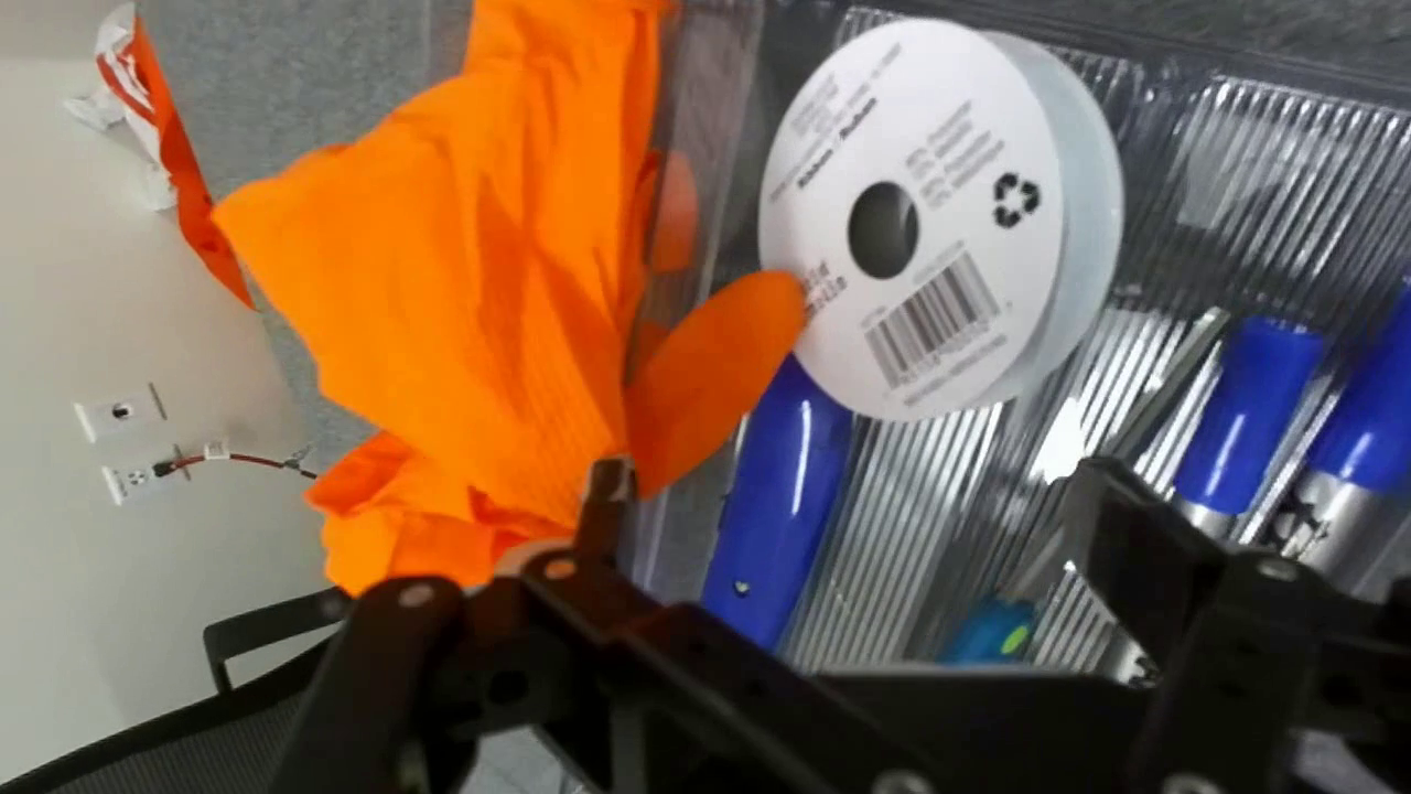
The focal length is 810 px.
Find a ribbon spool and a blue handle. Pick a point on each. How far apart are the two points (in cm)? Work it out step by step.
Ribbon spool: pixel (976, 259), depth ~ 16.3 cm
Blue handle: pixel (777, 508), depth ~ 22.1 cm
Gap across the image ~ 6.8 cm
Depth gap = 22.1 - 16.3 = 5.8 cm
Total distance = sqrt(gap across the image**2 + depth gap**2) = sqrt(6.8**2 + 5.8**2) = 8.9 cm
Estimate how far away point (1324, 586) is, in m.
0.114
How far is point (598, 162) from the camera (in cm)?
16.8
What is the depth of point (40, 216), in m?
1.285
